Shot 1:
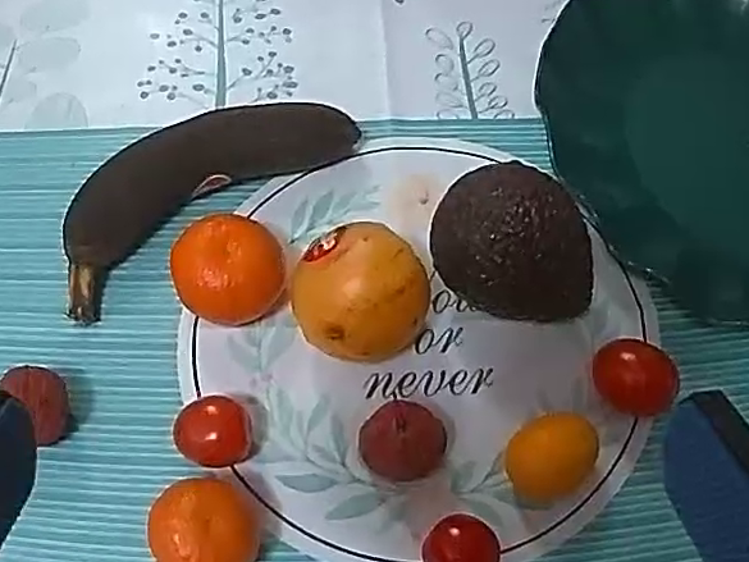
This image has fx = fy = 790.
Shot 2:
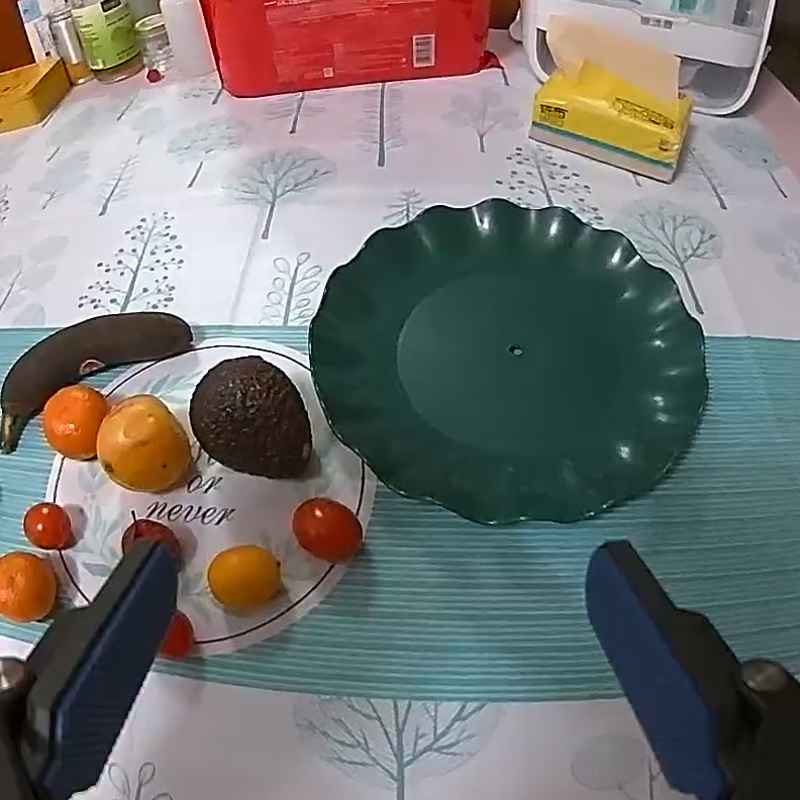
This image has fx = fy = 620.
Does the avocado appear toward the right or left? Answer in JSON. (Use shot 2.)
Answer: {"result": "left"}
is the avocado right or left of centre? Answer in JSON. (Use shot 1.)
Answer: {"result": "right"}
